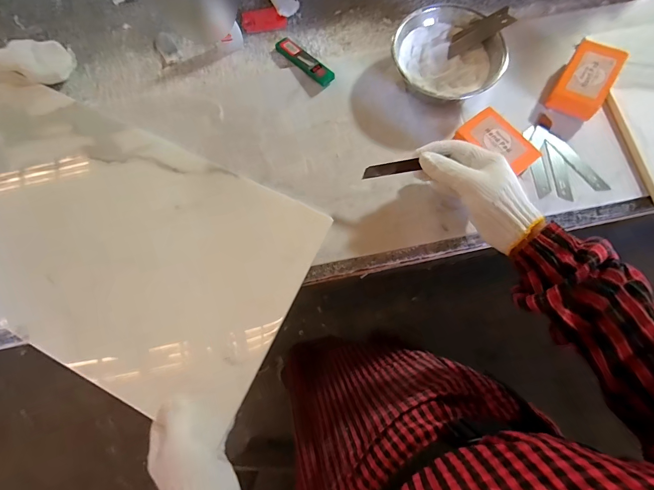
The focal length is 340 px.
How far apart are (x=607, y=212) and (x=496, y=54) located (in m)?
0.254

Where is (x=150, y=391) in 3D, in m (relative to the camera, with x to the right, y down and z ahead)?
(-0.205, 0.169, 0.399)

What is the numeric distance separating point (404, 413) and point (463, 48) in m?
0.486

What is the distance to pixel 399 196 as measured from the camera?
45.0 centimetres

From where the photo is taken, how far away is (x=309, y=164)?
0.470 metres

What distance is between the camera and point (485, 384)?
1.358 ft

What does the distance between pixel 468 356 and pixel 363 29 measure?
108.6 centimetres

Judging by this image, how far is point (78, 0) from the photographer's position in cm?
57.0

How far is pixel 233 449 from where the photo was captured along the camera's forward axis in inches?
42.48

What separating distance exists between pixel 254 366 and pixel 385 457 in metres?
0.170

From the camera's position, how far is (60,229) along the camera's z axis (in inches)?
16.96

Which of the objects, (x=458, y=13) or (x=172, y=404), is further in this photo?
(x=458, y=13)

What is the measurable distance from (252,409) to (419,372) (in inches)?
34.23

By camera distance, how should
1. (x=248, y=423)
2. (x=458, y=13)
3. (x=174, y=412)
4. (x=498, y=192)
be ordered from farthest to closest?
(x=248, y=423) > (x=458, y=13) > (x=174, y=412) > (x=498, y=192)

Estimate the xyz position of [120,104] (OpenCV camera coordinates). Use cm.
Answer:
(-30.9, -21.1, 50.2)

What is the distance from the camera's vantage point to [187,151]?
0.472 m

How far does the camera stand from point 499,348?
118.5 cm

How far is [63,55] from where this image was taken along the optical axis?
515 mm

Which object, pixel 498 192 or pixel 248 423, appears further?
pixel 248 423

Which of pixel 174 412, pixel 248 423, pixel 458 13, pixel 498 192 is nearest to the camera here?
pixel 498 192

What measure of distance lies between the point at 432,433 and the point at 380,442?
5.3 cm

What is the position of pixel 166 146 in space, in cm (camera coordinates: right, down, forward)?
(-22.6, -13.8, 47.2)

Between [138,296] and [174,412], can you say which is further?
[138,296]
